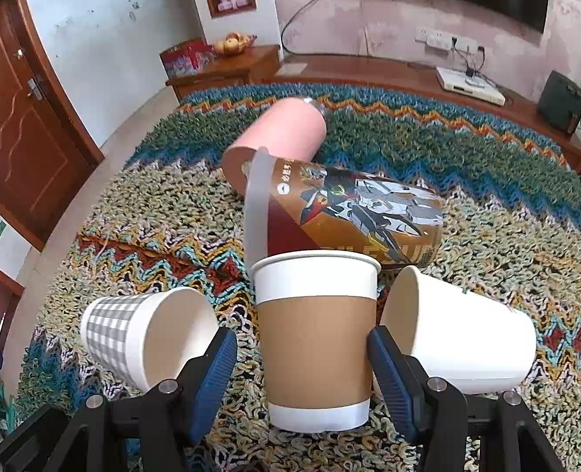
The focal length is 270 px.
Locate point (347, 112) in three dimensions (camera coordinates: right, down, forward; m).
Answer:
(0.069, -0.159, 0.314)

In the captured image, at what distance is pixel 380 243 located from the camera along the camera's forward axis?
143 mm

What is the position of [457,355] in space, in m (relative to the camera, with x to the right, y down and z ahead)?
(0.073, 0.051, 0.093)

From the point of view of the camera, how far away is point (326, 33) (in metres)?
1.171

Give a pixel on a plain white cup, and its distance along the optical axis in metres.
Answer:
(461, 333), 0.095 metres

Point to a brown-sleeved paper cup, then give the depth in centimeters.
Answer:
[316,338], 9.8 centimeters

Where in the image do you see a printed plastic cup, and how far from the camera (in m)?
(343,215), 0.140 m

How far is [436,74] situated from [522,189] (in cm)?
121.2

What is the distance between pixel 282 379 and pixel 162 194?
0.804 ft

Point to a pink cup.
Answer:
[282,140]

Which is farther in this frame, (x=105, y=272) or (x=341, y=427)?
(x=105, y=272)

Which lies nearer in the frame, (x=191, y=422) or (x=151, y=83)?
(x=191, y=422)

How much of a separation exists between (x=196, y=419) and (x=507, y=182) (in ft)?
1.074

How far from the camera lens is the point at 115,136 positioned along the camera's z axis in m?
1.781

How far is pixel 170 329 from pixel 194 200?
0.159m

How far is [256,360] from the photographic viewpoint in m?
0.162

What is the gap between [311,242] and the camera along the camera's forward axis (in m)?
0.142

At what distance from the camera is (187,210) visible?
0.830ft

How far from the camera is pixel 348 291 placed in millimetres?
104

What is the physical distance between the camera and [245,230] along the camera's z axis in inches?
5.46

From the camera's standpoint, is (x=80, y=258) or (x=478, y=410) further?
(x=80, y=258)
